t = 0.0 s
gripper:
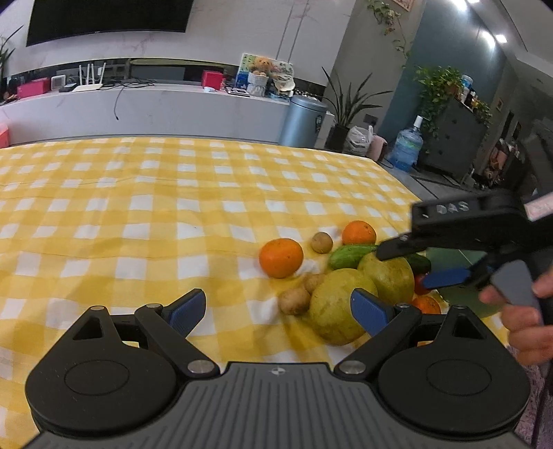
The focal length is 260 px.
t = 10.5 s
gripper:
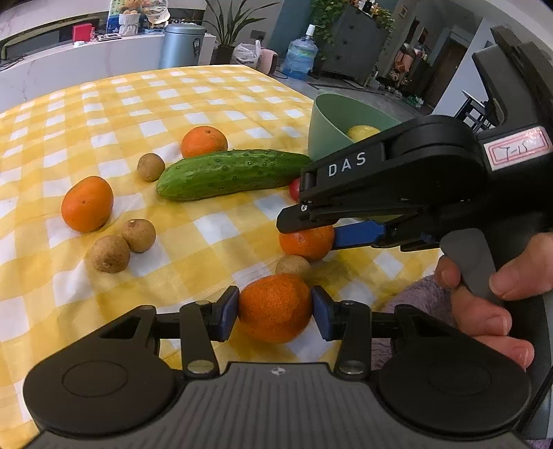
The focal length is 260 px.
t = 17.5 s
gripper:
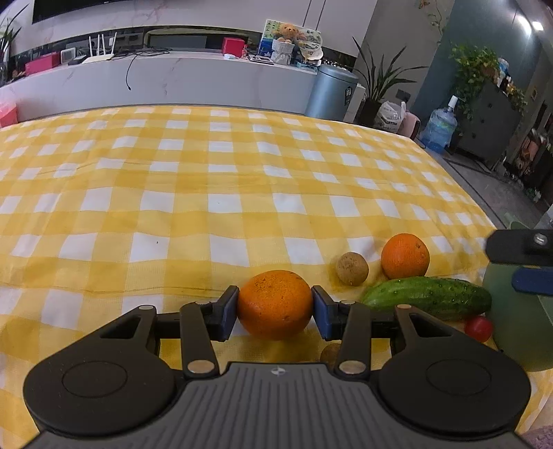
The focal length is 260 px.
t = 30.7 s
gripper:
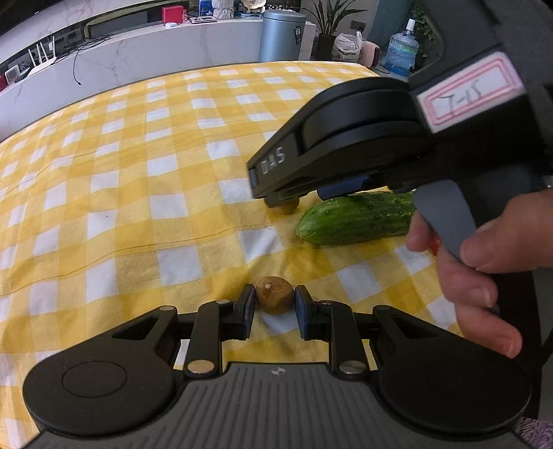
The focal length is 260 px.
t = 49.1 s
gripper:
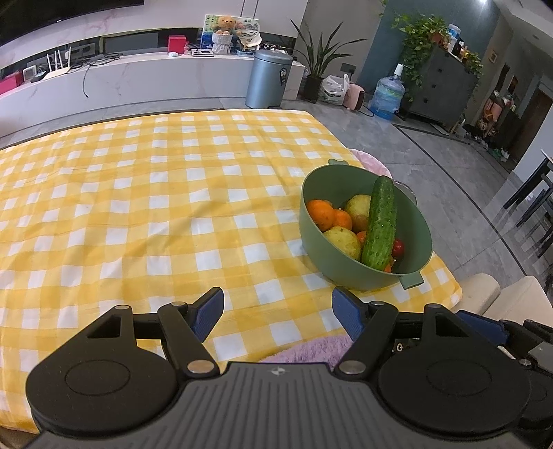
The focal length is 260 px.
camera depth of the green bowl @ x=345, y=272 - 0.3 m
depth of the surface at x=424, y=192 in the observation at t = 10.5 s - 0.1 m
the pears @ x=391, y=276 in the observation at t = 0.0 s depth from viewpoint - 0.2 m
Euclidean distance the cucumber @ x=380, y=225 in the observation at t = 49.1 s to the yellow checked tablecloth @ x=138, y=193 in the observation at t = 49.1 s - 0.3 m
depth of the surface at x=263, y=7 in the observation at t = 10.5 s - 1.6 m
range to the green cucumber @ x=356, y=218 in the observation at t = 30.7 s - 0.2 m
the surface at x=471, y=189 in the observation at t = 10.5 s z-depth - 0.1 m
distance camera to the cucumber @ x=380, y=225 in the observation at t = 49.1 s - 0.3 m
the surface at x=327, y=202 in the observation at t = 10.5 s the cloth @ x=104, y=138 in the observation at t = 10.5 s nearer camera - The surface at x=327, y=202 in the observation at t = 10.5 s
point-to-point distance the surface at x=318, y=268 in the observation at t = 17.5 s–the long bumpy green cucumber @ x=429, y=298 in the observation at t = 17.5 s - 0.1 m
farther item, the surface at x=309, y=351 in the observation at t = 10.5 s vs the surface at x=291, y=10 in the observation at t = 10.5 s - The surface at x=291, y=10 in the observation at t = 10.5 s
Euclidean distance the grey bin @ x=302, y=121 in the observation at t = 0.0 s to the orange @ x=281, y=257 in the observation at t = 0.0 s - 1.5 m
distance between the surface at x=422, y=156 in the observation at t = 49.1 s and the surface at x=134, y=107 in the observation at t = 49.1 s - 2.1 m
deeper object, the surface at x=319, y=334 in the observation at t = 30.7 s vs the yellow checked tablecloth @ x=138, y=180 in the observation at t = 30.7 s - The yellow checked tablecloth @ x=138, y=180 in the observation at t = 30.7 s
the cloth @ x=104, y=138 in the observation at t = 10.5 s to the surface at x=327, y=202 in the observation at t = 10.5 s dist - 0.3 m
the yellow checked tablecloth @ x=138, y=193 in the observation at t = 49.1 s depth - 0.3 m
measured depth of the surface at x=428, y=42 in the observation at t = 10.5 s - 3.6 m
